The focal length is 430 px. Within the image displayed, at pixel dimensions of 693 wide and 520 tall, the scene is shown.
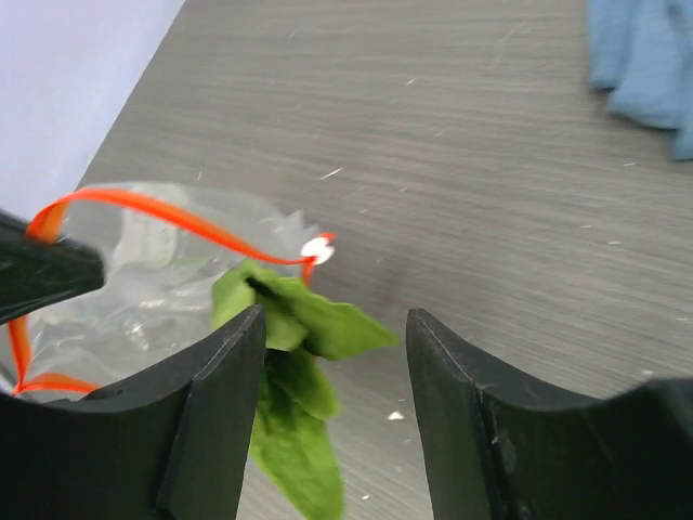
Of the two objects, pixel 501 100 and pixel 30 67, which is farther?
pixel 30 67

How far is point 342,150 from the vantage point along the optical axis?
438 mm

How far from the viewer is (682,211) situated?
29.0 cm

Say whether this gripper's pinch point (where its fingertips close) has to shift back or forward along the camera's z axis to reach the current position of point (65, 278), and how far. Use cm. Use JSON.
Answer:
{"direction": "forward", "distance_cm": 4.2}

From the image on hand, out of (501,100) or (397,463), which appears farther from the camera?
(501,100)

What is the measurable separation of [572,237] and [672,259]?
2.46 inches

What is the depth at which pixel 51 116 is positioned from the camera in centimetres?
62.9

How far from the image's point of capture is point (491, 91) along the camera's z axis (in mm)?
387

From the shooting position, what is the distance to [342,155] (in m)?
0.436

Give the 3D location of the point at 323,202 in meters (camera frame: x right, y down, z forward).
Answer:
(-0.017, -0.063, 0.426)

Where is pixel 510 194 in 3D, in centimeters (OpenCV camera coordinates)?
(13.9, -5.8, 34.7)

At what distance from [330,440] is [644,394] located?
332mm

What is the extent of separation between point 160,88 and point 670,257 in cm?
65.3

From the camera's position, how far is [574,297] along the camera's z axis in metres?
0.301

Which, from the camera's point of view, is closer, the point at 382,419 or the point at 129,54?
the point at 382,419

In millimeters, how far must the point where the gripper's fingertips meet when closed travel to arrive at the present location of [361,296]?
225

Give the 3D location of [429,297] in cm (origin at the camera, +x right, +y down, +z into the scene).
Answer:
(7.2, 2.6, 34.7)

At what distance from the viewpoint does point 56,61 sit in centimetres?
61.7

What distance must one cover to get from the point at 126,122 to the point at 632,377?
2.273 feet

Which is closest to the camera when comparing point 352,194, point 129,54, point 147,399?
point 147,399

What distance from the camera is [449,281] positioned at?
34.4 cm

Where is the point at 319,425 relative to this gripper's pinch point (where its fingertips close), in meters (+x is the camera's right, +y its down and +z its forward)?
(-0.008, 0.064, 0.067)

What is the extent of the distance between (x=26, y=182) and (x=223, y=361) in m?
0.705

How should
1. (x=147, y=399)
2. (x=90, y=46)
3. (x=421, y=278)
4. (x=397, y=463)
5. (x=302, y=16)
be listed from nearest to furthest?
(x=147, y=399) → (x=397, y=463) → (x=421, y=278) → (x=302, y=16) → (x=90, y=46)

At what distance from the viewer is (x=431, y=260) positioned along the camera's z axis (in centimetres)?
35.7

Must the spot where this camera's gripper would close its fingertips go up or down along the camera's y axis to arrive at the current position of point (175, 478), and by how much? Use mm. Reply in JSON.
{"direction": "down", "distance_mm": 18}

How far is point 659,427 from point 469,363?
57 millimetres
